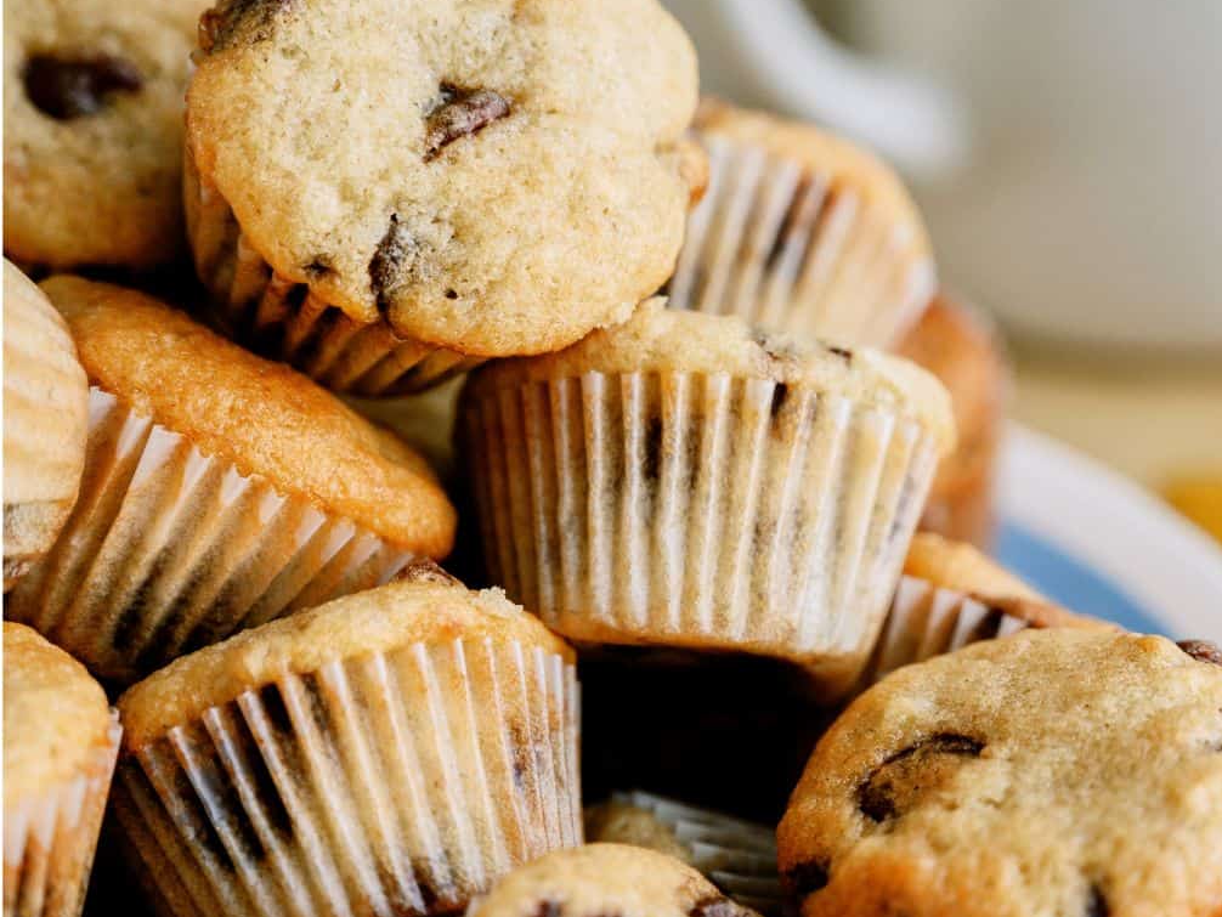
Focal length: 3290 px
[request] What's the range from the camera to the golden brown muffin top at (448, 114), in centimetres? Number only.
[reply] 31.9
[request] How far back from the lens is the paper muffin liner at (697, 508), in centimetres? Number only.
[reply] 33.0
